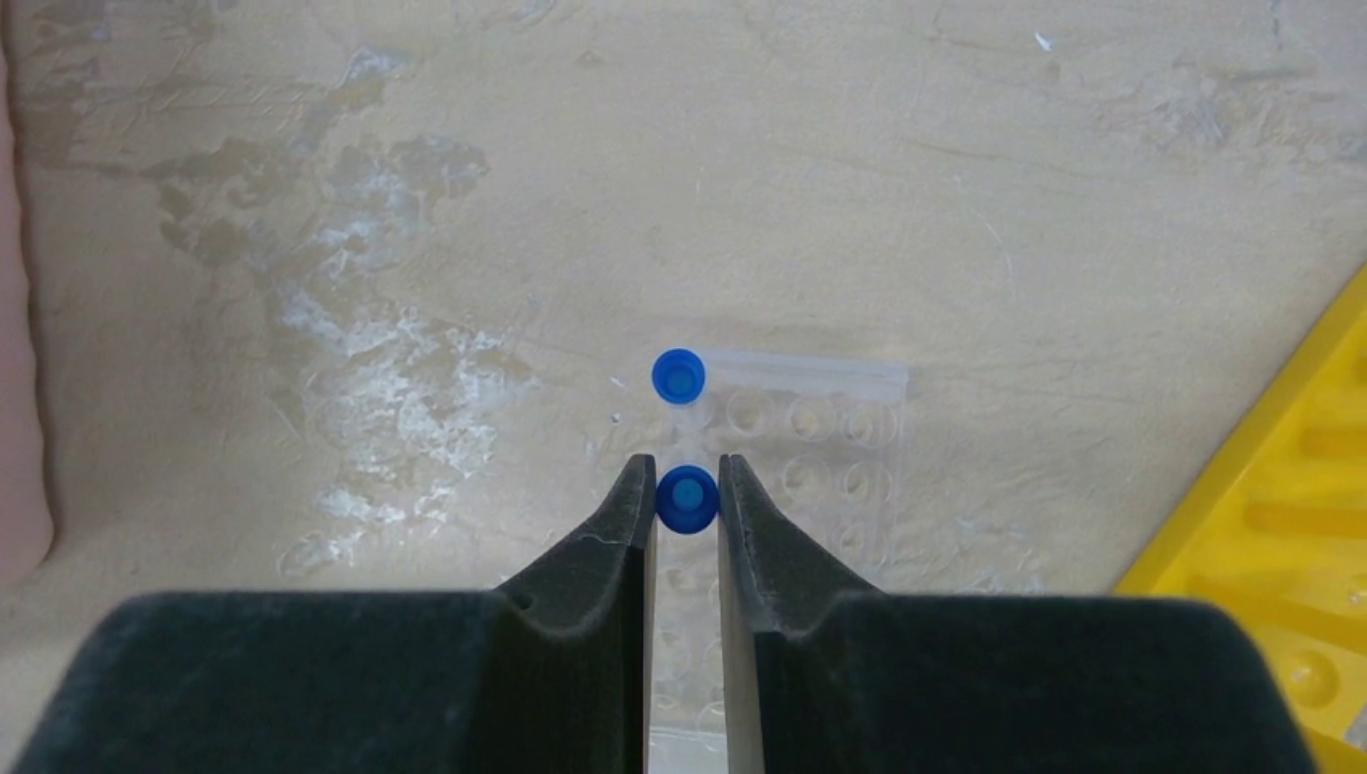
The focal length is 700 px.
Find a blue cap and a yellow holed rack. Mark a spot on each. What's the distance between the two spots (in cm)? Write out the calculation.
Blue cap: pixel (685, 492), depth: about 14.1 cm
Yellow holed rack: pixel (1254, 549), depth: about 22.7 cm
Difference in the image plane: about 18.8 cm
Depth difference = 22.7 - 14.1 = 8.6 cm
Distance = sqrt(difference in the image plane^2 + depth difference^2) = sqrt(18.8^2 + 8.6^2) = 20.7 cm
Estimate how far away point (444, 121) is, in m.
0.267
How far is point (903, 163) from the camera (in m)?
0.260
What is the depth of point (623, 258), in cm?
25.9
